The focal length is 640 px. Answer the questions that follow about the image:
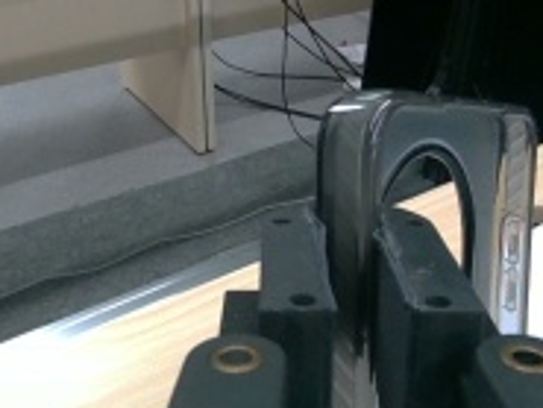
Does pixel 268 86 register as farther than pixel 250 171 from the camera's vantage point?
Yes

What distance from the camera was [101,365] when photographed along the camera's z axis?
1.273 ft

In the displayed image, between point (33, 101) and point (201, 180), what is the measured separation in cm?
75.9

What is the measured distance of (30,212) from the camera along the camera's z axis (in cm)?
159.9

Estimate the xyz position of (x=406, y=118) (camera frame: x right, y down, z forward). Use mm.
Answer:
(24, -15, 111)

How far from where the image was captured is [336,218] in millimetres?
110

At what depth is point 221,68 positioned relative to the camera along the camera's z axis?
2282mm

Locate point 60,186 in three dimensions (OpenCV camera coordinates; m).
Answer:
(-0.556, -0.046, 1.695)

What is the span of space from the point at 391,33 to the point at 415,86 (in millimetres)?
155

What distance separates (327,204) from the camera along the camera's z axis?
0.365 ft

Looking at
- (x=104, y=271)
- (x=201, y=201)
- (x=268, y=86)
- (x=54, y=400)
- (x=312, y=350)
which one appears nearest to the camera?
(x=312, y=350)

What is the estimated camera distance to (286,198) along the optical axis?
65.05 inches

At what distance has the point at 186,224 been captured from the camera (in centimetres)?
156.0

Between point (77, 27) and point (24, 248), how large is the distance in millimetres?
523

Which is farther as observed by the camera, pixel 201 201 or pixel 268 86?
pixel 268 86

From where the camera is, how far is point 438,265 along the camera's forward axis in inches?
3.49

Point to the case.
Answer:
(432, 215)

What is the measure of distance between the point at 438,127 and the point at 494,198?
0.023 m
